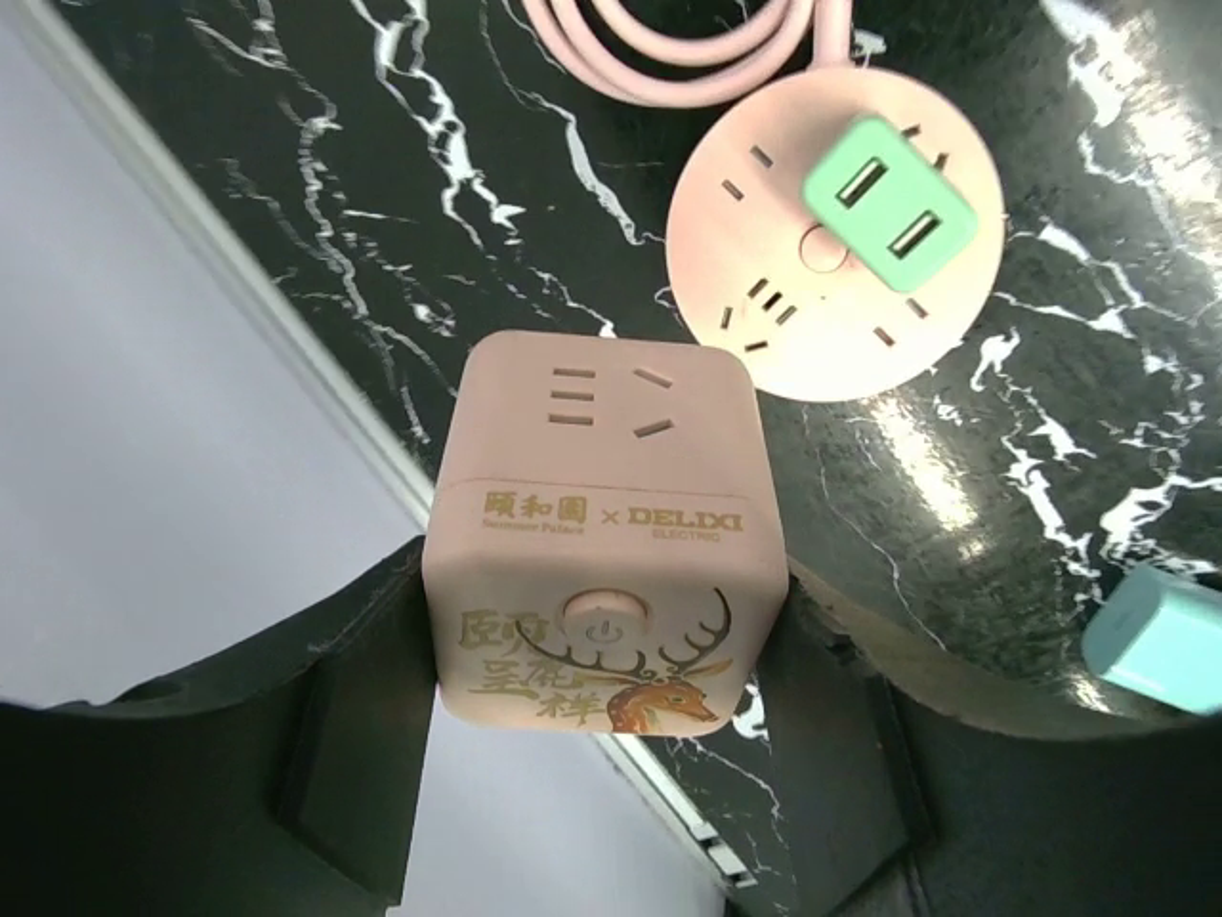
From the camera's perspective, is 'to the left of the tan cube block at (610, 476)' a wrong description of where the green adapter is? Answer: yes
Going to the green adapter after the tan cube block at (610, 476), would the gripper head right or left? Answer: right
If depth keying removed only the more distant of the green adapter and the tan cube block at (610, 476), would the tan cube block at (610, 476) stay in the picture? Answer: yes
At a constant speed, which of the green adapter or the tan cube block at (610, 476) would the camera reach sooner if heading straight for it? Answer: the tan cube block
